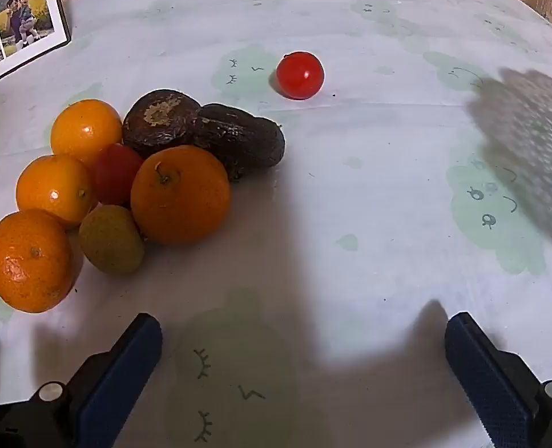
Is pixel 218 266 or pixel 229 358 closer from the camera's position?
pixel 229 358

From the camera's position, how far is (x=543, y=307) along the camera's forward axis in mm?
106

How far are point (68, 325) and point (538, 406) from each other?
6.09 inches

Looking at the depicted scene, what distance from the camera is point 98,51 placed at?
267 mm

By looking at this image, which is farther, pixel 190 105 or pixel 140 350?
pixel 190 105

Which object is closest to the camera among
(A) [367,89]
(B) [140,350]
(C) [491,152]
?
(B) [140,350]

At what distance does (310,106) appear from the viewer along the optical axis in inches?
7.21

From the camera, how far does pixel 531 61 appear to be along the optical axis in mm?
221

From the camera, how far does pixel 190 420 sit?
97 millimetres

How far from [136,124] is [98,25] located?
0.886 ft

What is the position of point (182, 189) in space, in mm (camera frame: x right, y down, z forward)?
(-32, -12, 117)

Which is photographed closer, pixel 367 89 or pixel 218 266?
pixel 218 266

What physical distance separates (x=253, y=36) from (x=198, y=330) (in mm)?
222

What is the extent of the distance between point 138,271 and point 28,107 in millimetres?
211

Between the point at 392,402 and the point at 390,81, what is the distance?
0.179 metres

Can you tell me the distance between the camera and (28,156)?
0.184 m

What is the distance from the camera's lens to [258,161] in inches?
5.44

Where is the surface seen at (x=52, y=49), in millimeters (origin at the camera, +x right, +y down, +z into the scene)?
(-251, -189, 294)

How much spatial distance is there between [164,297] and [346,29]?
0.238 meters

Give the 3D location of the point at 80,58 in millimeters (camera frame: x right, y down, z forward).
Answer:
(-185, -152, 263)

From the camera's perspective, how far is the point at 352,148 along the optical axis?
162mm

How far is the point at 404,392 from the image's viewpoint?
0.319ft

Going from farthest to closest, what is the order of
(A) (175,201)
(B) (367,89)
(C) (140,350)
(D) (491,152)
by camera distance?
(B) (367,89)
(D) (491,152)
(A) (175,201)
(C) (140,350)
